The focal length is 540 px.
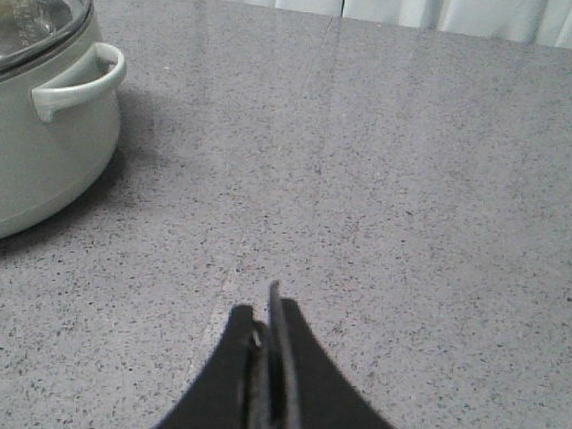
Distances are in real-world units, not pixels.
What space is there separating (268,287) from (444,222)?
0.160 metres

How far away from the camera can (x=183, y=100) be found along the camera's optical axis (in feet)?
1.816

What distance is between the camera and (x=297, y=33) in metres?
0.682

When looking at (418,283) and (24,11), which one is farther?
(24,11)

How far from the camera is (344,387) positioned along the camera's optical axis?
8.2 cm

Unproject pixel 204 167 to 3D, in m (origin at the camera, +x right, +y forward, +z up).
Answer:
(-0.072, 0.477, 0.042)

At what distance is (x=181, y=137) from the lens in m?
0.507

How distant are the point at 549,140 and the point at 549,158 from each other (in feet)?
0.101

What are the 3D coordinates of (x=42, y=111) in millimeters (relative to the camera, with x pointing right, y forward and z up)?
(-156, 339, 66)

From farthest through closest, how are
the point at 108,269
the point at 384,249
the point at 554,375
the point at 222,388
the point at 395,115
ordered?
1. the point at 395,115
2. the point at 384,249
3. the point at 108,269
4. the point at 554,375
5. the point at 222,388

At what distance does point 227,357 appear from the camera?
0.295 ft

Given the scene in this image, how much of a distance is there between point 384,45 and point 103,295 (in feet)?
1.539

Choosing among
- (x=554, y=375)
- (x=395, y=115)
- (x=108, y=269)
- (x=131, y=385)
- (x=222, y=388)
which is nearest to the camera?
(x=222, y=388)

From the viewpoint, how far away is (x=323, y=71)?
616mm

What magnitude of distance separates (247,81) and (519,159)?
0.284 m

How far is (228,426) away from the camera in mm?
71

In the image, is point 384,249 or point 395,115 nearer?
point 384,249

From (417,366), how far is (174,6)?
0.574m

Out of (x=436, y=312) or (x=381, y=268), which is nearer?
(x=436, y=312)

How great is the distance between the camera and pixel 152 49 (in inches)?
24.70

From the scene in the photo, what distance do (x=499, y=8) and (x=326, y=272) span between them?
0.464 meters

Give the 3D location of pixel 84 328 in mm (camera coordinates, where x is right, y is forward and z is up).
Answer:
(-131, 350, -74)

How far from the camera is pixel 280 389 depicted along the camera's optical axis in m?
0.091
